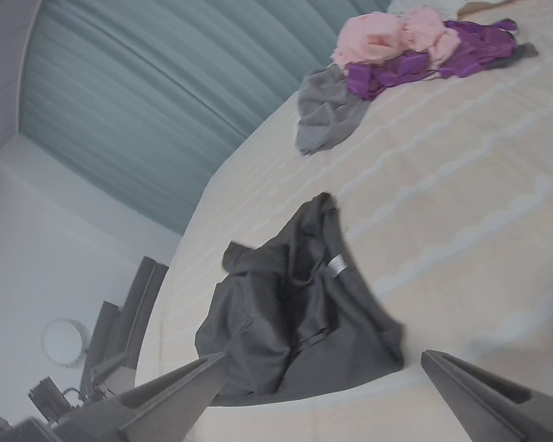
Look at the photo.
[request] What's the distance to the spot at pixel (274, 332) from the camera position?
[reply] About 191 millimetres.
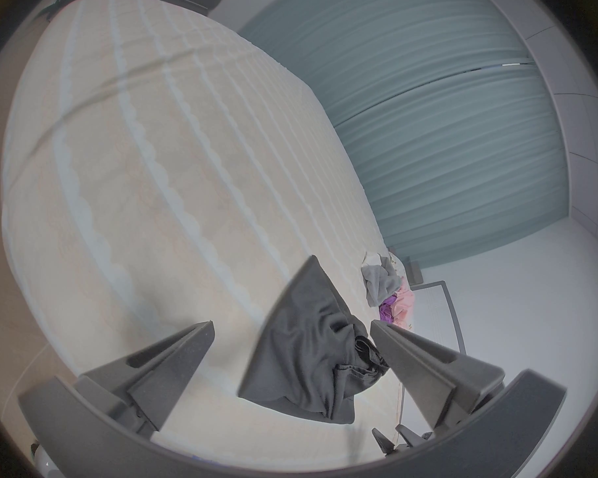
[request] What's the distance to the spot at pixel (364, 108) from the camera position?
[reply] About 1183 millimetres.
